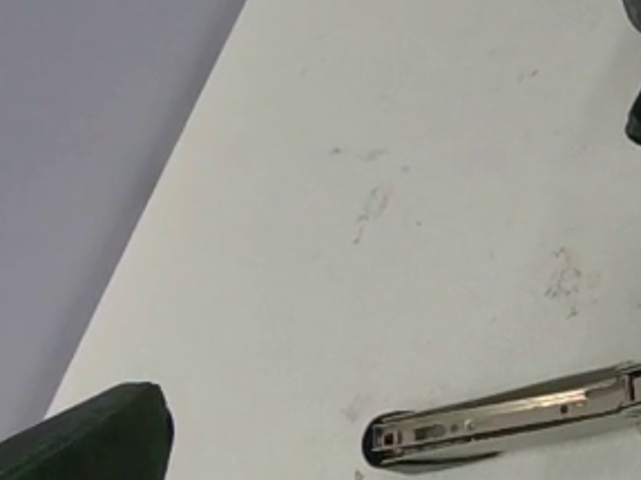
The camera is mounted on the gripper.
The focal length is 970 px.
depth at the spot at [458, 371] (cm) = 49.0
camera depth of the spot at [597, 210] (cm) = 46.8
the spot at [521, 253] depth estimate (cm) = 49.0
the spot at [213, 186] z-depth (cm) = 67.9
